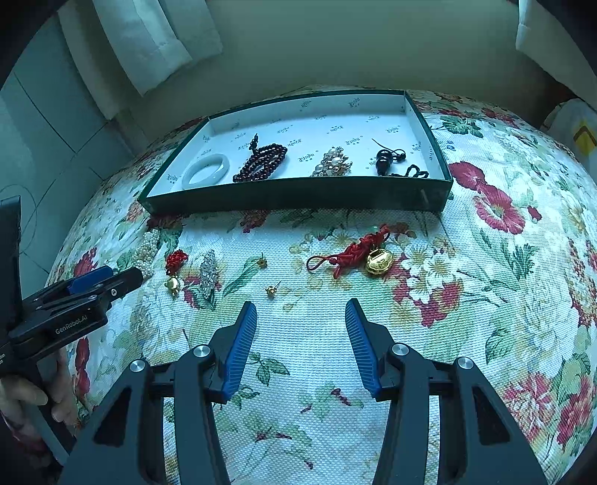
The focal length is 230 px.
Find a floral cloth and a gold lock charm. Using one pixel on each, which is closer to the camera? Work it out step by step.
Floral cloth: at (492, 280), depth ≈ 12.3 cm
Gold lock charm: at (380, 260), depth ≈ 14.8 cm
Comparison: 12.3 < 14.8
Answer: floral cloth
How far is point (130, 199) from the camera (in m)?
0.31
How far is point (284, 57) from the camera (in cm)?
40.4
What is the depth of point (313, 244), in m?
0.17
